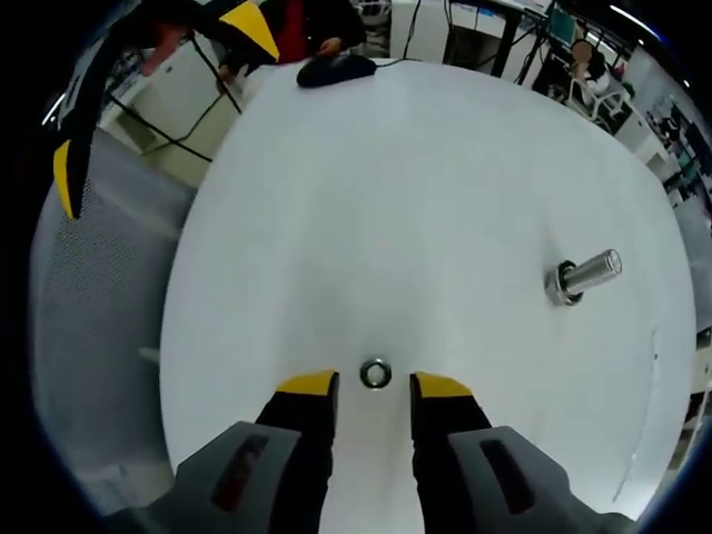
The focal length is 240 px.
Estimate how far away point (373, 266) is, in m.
0.153
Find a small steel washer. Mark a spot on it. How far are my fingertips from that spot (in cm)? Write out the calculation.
Where the fingertips would meet: at (370, 380), depth ≈ 12.5 cm
Small steel washer: at (375, 374), depth ≈ 13.1 cm
Ahead = object depth - fingertip depth = 13.1 - 12.5 = 0.6 cm
Right of the fingertips ≈ 0.3 cm
Down from the fingertips ≈ -0.1 cm
Total distance = sqrt(ahead^2 + right^2 + down^2) = sqrt(0.6^2 + 0.3^2 + (-0.1)^2) = 0.7 cm
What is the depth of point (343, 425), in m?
0.121
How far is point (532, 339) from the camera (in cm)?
13.2
